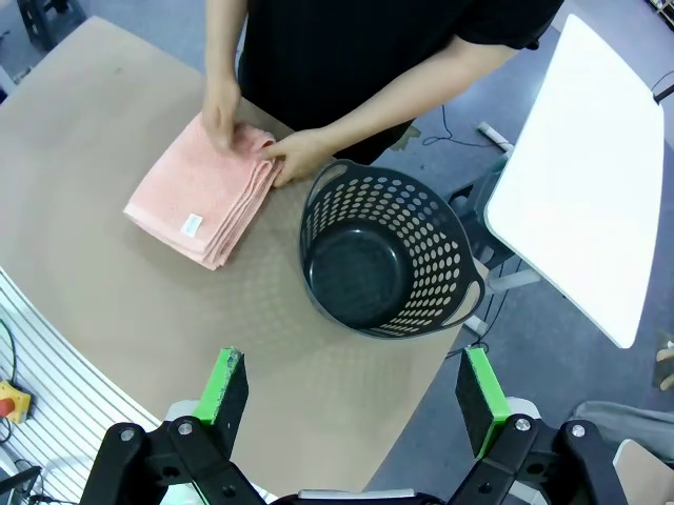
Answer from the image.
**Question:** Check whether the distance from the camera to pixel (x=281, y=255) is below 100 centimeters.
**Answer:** Yep.

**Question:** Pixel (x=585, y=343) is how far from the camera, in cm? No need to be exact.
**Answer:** 177 centimeters.

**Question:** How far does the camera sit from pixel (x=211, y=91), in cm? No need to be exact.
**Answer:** 57 centimeters.

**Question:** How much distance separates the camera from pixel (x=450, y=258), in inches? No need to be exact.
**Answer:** 23 inches.

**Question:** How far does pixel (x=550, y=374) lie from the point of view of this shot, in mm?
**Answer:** 1694 millimeters.

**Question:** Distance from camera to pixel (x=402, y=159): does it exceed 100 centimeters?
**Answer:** Yep.

